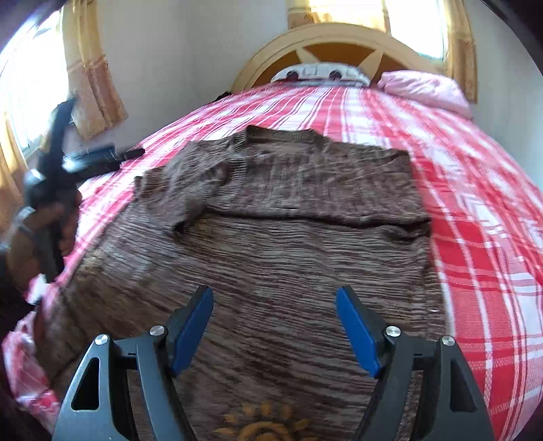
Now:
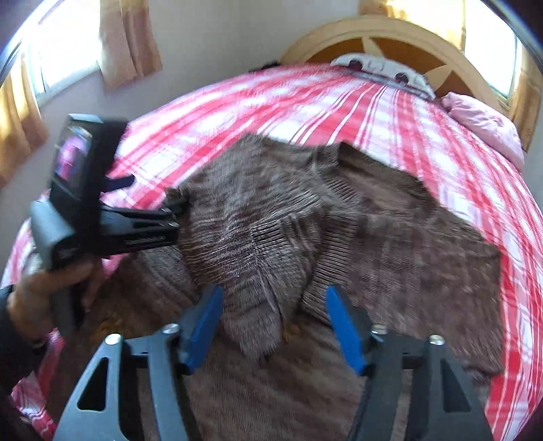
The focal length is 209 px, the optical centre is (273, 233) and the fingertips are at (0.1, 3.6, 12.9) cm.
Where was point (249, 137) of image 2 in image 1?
[189, 144]
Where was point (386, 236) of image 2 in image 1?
[273, 163]
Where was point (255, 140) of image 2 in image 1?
[192, 144]
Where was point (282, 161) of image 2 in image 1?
[210, 151]
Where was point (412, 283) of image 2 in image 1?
[296, 182]
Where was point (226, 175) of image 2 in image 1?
[172, 165]
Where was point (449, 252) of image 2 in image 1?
[339, 161]
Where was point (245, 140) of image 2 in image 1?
[187, 146]
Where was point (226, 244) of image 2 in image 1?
[169, 195]
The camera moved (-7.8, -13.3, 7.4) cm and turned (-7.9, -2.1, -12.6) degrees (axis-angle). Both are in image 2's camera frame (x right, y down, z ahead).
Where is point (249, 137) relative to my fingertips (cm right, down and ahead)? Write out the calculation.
In image 1: (189, 144)
Lens distortion: too large to triangulate
Depth ≈ 29.1 cm
Right of the camera ≈ -3.7 cm
Down from the camera ≈ -14.5 cm
Offset = (right, down, depth) − fingertips = (-3.7, -14.5, 29.1) − (0.1, 3.6, 12.9) = (-3.8, -18.1, 16.2) cm
Would the fingertips close on that exact spot? no
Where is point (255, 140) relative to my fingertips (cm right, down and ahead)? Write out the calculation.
In image 1: (192, 144)
Lens distortion: too large to triangulate
Depth ≈ 28.3 cm
Right of the camera ≈ -2.6 cm
Down from the camera ≈ -13.5 cm
Offset = (right, down, depth) − fingertips = (-2.6, -13.5, 28.3) − (0.1, 3.6, 12.9) = (-2.7, -17.1, 15.4) cm
Would the fingertips close on that exact spot? no
